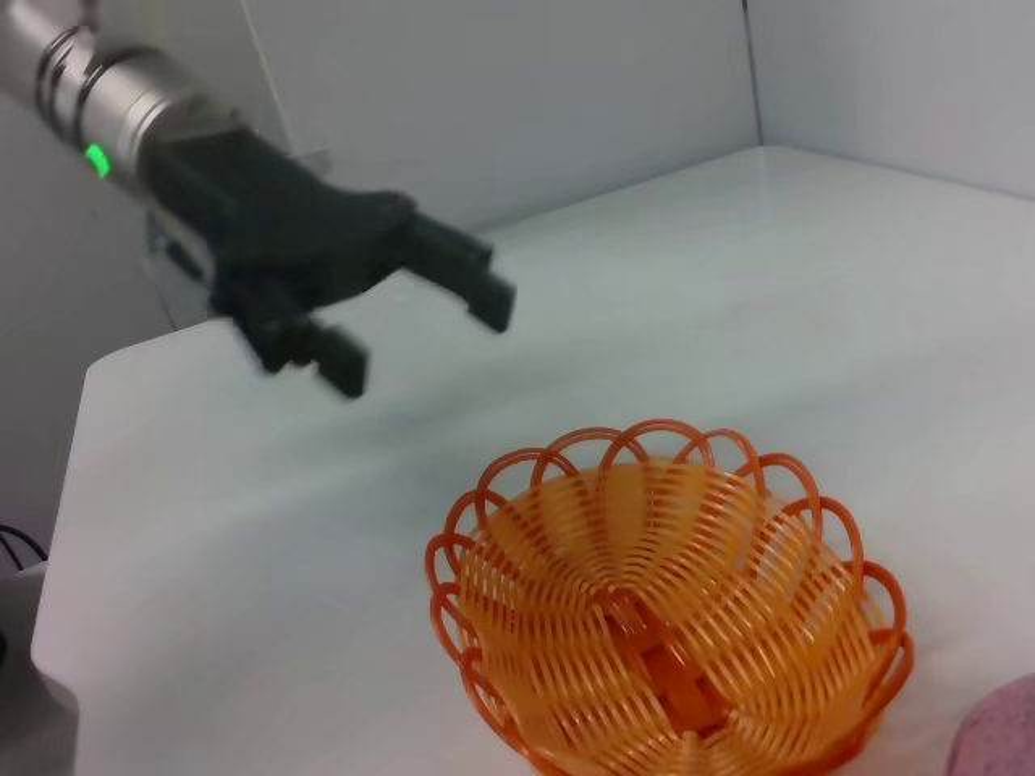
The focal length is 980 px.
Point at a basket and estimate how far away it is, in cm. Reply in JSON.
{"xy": [644, 615], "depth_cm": 32.7}
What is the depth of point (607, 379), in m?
0.513
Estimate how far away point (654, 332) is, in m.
0.553
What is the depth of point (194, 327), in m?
0.764
